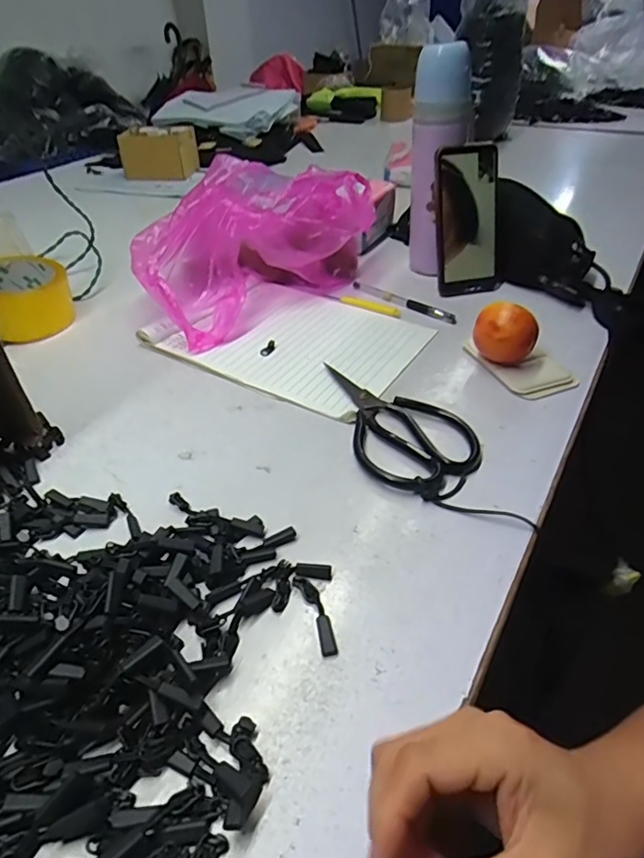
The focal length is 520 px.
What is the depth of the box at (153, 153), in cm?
108.8
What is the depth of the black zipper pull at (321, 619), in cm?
32.2
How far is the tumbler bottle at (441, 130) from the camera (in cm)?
62.2
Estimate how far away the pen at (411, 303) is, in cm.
62.5
